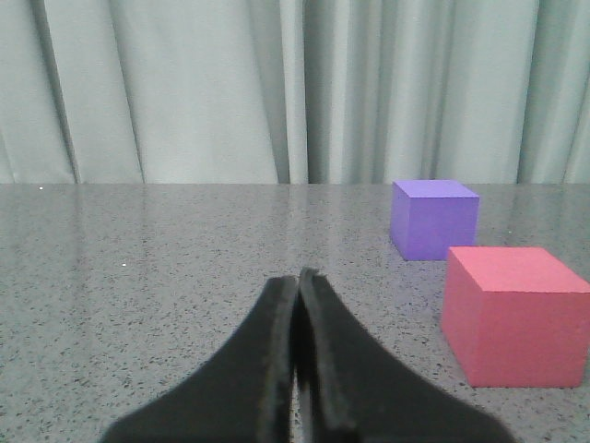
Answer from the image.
To get to the purple cube near 433,211, which way along the depth axis does the pink-red block near 517,306 move, closer to the camera or farther from it?
a) farther
b) closer
a

Would the purple cube near 433,211 need to be nudged right or left to be horizontally centred in the image?
a) left
b) right
a

width of the purple cube near 433,211 more than 6 in?
a) Yes
b) No
b

In this photo, which way must the purple cube near 433,211 travel vertically to reach the pink-red block near 517,306: up or down?
a) down
b) up
a

Does the pink-red block near 517,306 have to move left or right to be centred horizontally in the picture?
a) left
b) right
a

